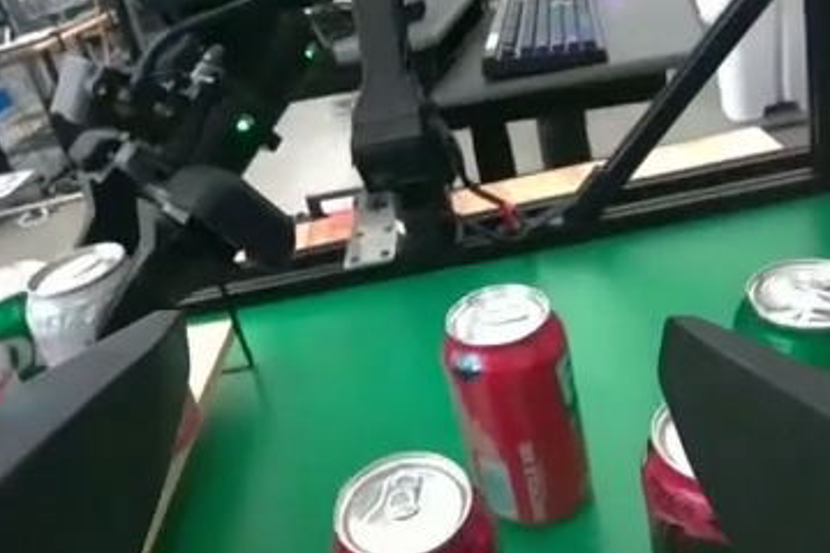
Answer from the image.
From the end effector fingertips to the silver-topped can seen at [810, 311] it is 0.28 meters.
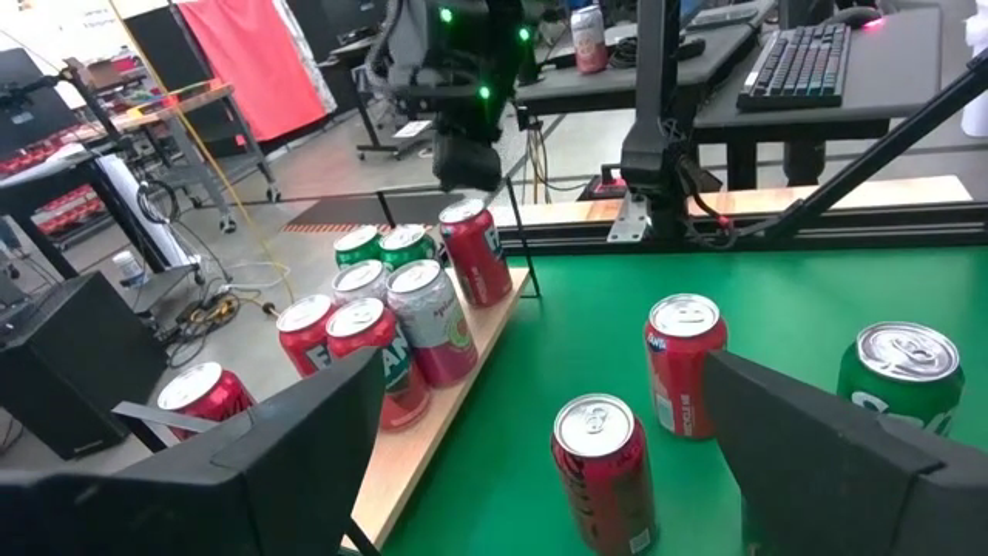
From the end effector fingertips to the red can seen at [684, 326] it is 0.32 meters.
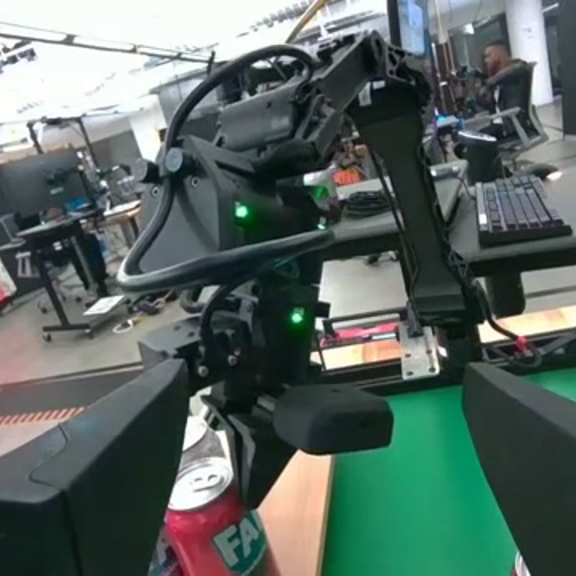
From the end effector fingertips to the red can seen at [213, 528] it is 0.28 meters.
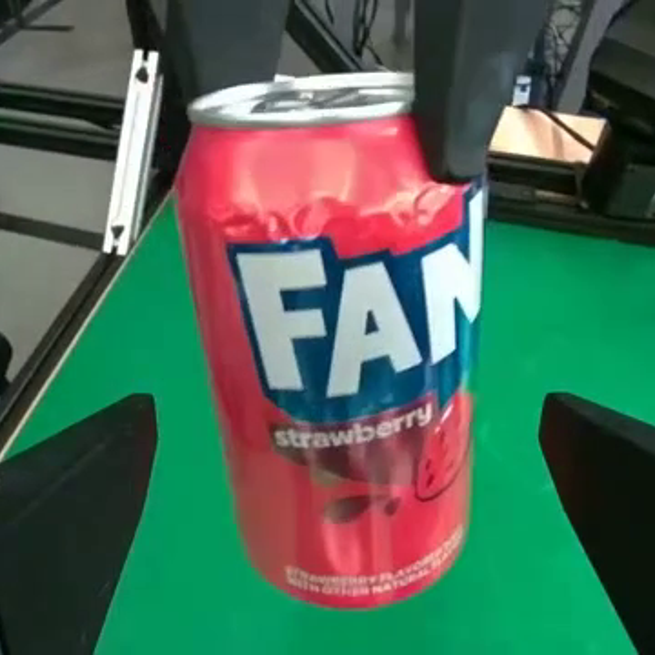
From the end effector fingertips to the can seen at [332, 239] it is 0.04 meters.
